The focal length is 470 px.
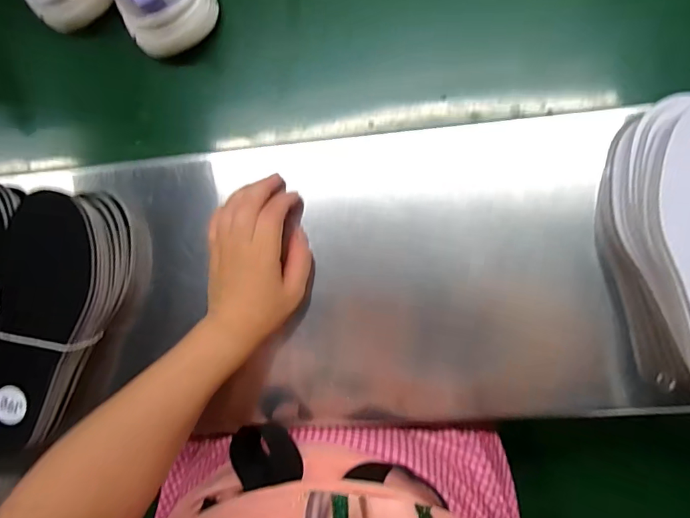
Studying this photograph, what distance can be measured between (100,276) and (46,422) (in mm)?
124

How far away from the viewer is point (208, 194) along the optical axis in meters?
0.389

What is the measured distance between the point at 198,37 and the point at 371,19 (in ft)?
0.553

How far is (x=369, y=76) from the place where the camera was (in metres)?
0.485

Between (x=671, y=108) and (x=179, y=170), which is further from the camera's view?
(x=179, y=170)

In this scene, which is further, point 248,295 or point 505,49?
point 505,49

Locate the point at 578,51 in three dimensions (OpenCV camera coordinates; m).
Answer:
(0.224, -0.201, 0.474)

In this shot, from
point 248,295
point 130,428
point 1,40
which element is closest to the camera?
point 130,428

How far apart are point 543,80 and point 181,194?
1.234 ft

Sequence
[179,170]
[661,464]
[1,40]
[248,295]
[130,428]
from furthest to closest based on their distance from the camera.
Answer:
[661,464] → [1,40] → [179,170] → [248,295] → [130,428]

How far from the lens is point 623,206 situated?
1.199ft

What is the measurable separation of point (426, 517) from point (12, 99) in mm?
531

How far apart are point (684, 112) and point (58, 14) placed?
48.8 cm

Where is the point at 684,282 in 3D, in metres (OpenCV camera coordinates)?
(0.236, 0.017, 0.346)

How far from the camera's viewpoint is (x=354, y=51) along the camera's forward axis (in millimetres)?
466

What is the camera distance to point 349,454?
0.375 meters

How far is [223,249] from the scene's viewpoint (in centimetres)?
35.4

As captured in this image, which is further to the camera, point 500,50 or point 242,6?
point 500,50

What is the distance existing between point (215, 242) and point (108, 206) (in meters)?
0.099

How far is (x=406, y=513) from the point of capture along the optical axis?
0.956 ft

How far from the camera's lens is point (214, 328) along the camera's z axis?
337 millimetres

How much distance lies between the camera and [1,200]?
340mm

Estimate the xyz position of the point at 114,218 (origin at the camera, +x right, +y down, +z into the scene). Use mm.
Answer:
(-192, -34, 376)
